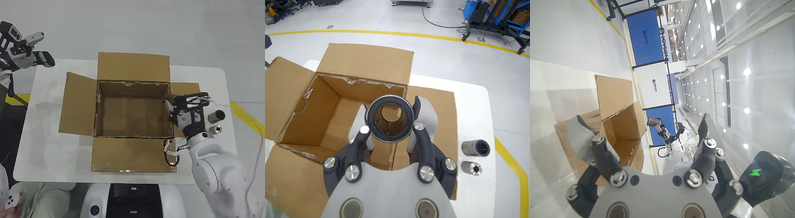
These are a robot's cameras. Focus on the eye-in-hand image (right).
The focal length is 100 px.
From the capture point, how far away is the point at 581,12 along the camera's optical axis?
112.0cm

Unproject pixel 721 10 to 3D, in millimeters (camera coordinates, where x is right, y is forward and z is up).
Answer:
(2740, 3727, 4194)

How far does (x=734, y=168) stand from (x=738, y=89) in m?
3.903

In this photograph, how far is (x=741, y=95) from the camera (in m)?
3.944

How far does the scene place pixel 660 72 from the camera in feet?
8.460

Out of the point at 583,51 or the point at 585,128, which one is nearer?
the point at 585,128

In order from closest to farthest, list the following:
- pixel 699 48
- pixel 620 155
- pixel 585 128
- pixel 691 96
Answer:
1. pixel 585 128
2. pixel 620 155
3. pixel 699 48
4. pixel 691 96

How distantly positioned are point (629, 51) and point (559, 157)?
3.196m

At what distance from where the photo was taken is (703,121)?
4.24 inches

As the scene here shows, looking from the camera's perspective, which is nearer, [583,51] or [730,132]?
[583,51]

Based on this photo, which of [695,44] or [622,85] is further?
[695,44]

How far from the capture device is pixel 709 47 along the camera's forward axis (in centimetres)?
483.7

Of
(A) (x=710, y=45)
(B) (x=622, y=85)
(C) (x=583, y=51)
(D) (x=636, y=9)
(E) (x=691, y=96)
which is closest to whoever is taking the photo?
(B) (x=622, y=85)

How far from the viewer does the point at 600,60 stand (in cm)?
149.8

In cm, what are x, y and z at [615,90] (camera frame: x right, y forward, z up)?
(-13.4, 32.0, 6.8)

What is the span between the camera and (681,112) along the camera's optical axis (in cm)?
823.0

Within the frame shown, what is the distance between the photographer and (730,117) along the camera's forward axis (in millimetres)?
4895

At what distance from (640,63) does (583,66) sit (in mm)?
1735

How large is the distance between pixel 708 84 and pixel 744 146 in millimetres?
3654

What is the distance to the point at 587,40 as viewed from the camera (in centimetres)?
122.6

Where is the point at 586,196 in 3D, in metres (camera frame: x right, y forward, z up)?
(-0.052, 0.066, -0.063)

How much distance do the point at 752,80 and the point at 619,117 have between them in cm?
464.5

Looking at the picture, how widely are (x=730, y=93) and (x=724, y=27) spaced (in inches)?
112.35
